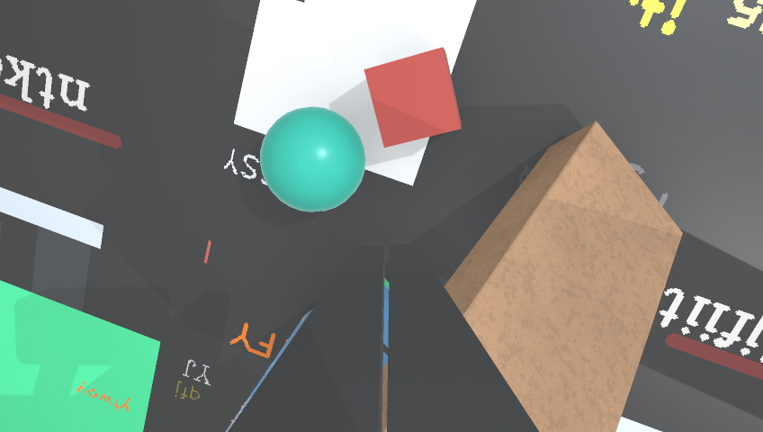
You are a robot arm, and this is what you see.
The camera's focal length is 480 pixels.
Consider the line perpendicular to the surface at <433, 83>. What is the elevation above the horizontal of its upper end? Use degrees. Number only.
90
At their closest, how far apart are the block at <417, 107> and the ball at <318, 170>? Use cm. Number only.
1
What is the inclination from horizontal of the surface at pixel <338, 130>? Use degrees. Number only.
64
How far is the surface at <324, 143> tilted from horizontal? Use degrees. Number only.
38
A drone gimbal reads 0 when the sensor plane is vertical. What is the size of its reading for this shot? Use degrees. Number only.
72
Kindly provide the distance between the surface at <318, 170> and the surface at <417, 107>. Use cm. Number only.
4
